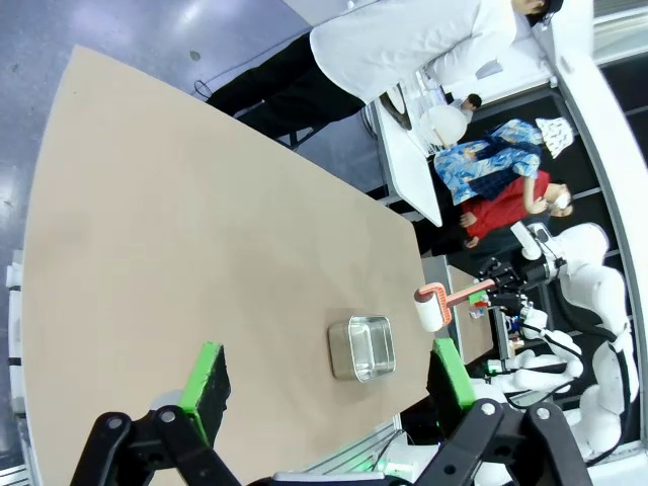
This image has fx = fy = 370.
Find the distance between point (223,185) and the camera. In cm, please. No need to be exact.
55 centimeters.

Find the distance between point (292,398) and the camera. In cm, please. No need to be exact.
55 centimeters.

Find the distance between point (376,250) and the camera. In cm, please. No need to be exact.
97 centimeters.

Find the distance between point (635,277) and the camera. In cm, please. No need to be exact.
335 centimeters.

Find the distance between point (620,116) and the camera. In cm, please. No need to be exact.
338 centimeters.

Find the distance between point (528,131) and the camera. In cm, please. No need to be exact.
175 centimeters.

